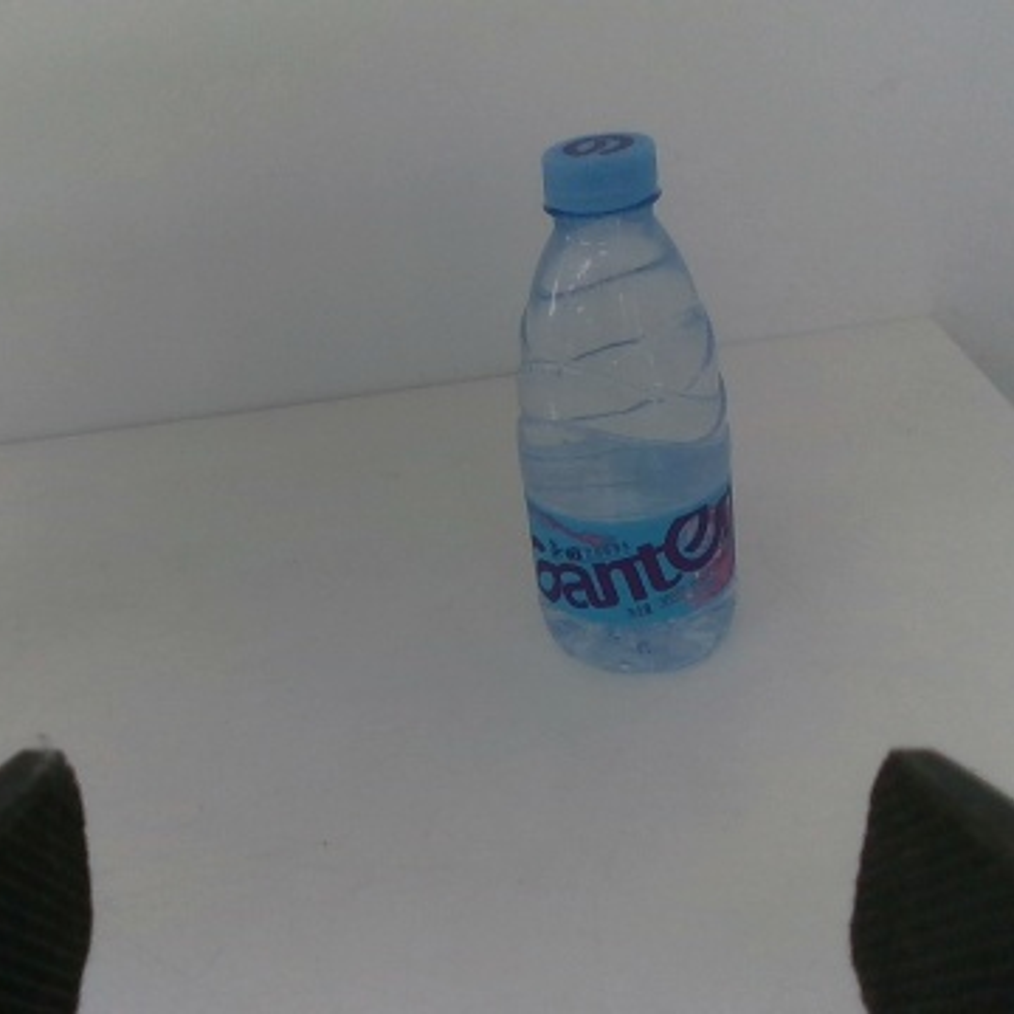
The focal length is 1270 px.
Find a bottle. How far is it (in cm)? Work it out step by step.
Position in the image: (621, 384)
Edges: (609, 136), (634, 668)
Span in the image = sqrt((634 - 609)^2 + (668 - 136)^2) = 533 px
True span ≈ 16.3 cm
Depth = focal length * true span / span in the image = 1270 * 16.3 / 533 = 38.8 cm
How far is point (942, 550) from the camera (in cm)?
44.8
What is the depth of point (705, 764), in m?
0.37
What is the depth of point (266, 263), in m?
0.61
